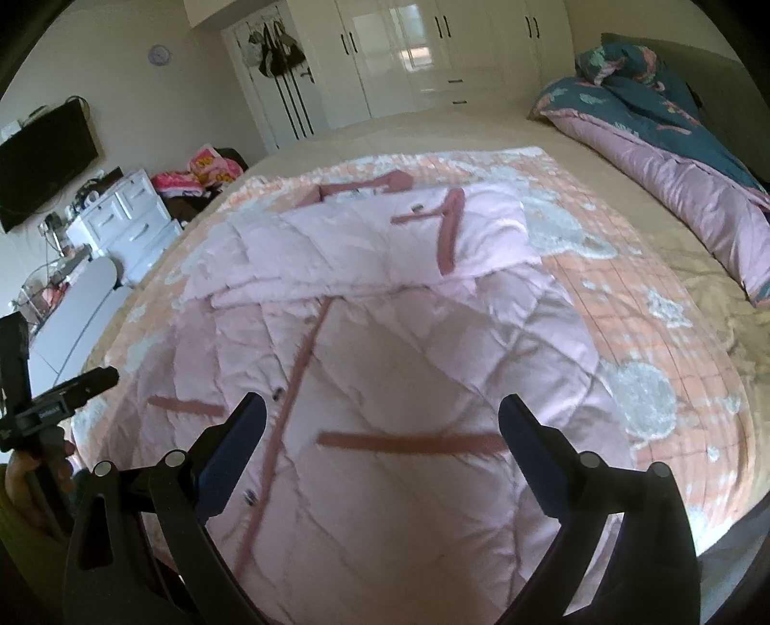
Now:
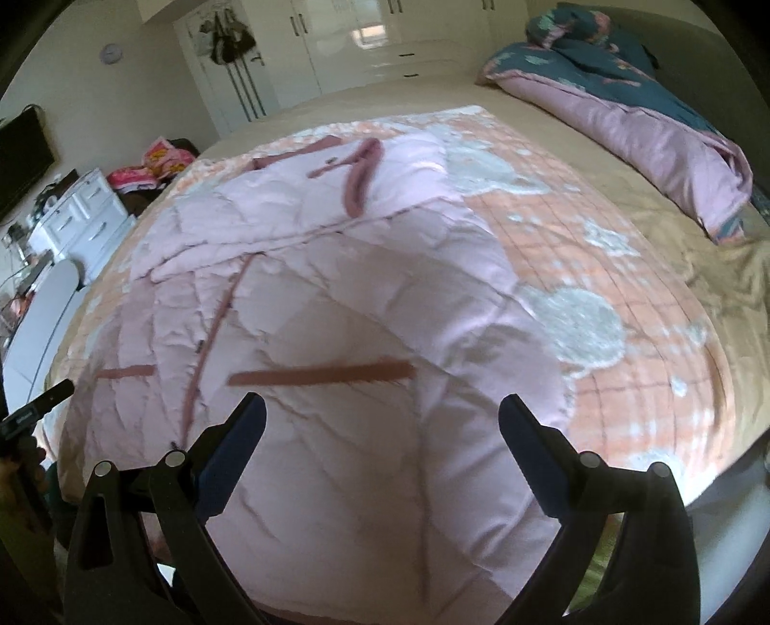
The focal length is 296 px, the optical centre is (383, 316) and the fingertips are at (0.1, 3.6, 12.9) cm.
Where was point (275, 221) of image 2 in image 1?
[359, 268]
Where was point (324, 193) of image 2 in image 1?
[413, 245]
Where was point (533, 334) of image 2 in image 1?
[613, 415]
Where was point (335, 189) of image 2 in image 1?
[426, 243]
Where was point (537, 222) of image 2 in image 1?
[608, 290]
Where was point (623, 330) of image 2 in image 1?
[676, 403]
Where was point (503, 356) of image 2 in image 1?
[591, 436]
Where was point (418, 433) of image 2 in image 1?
[515, 501]
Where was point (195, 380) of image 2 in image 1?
[278, 432]
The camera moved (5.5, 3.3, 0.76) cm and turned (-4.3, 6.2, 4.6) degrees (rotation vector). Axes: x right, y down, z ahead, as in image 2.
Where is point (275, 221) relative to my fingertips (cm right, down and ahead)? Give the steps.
Match in image 1: (359, 268)
Lens distortion: too large to triangulate
Estimated depth ≈ 30.5 cm
Right of the camera ≈ -12.2 cm
Down from the camera ≈ -10.7 cm
From the fingertips = (right, down, depth) - fingertips = (-12.2, -10.7, 30.5) - (0.1, 3.6, 12.9) = (-12.3, -14.3, 17.6) cm
If I closed now, would that point be between the fingertips? no
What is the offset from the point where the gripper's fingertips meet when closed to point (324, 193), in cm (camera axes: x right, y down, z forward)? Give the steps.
Match in image 1: (413, 245)
Lens distortion: too large to triangulate
Estimated depth ≈ 29.3 cm
Right of the camera ≈ -6.4 cm
Down from the camera ≈ -13.1 cm
From the fingertips = (right, down, depth) - fingertips = (-6.4, -13.1, 29.3) - (0.1, 3.6, 12.9) = (-6.5, -16.7, 16.4) cm
If I closed now, would that point be between the fingertips? no
